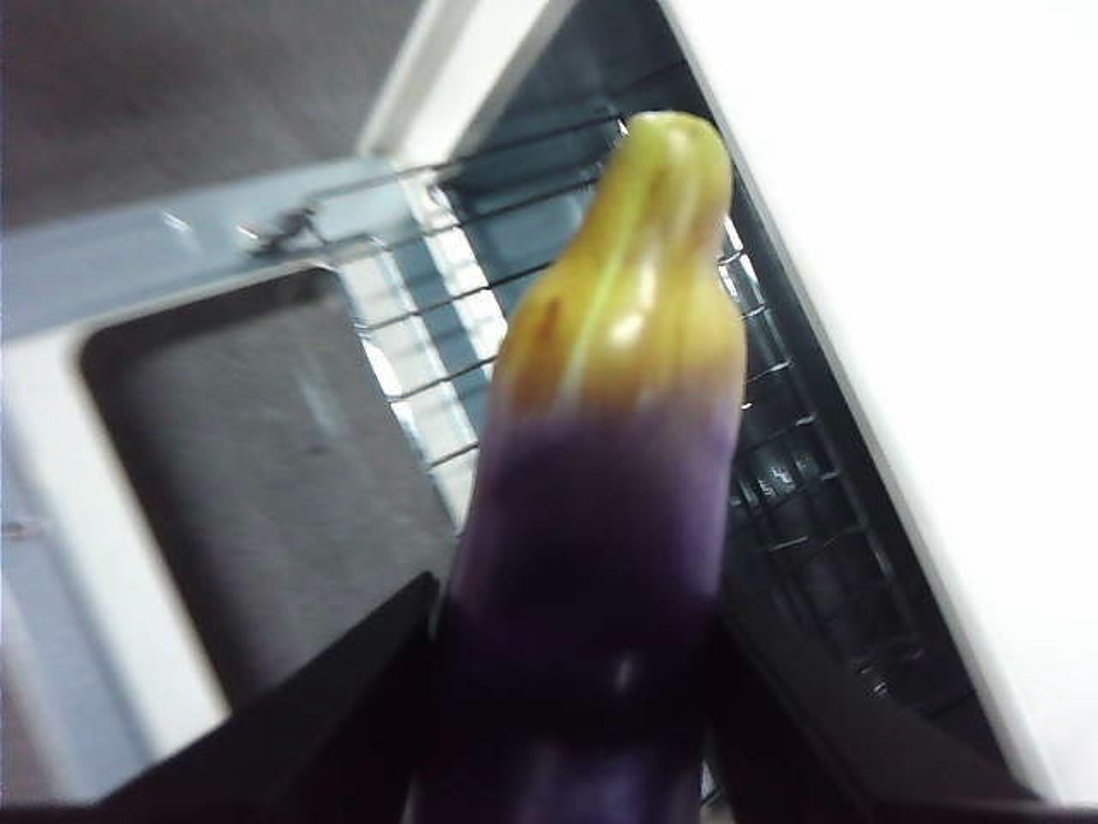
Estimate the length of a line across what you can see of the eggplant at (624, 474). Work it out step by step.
True size: about 3.3 cm
Endpoints: (480, 459), (725, 486)
Size in the image = sqrt((725 - 480)^2 + (486 - 459)^2) = 246 px
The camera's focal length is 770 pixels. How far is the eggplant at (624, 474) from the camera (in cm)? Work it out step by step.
Depth = focal length * true size / size in the image = 770 * 3.3 / 246 = 10.3 cm
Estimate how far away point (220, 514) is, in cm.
27.3
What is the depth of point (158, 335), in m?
0.275
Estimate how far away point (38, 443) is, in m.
0.240
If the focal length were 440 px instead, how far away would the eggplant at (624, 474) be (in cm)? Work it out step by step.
Depth = focal length * true size / size in the image = 440 * 3.3 / 246 = 5.9 cm
